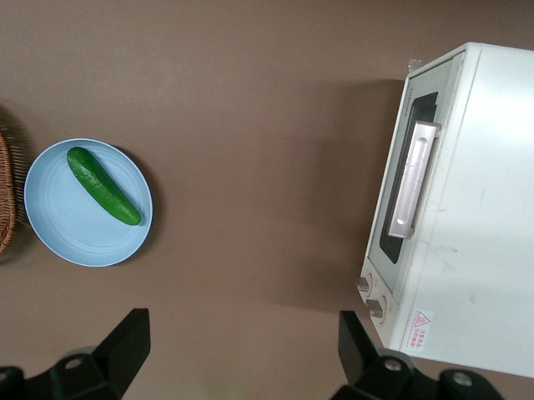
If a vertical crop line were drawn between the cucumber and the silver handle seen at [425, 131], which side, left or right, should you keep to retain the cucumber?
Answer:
left
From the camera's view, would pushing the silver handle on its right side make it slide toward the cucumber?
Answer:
yes
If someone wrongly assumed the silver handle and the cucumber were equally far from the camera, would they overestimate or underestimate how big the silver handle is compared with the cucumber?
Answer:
overestimate
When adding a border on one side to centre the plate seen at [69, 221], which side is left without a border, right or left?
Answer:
right
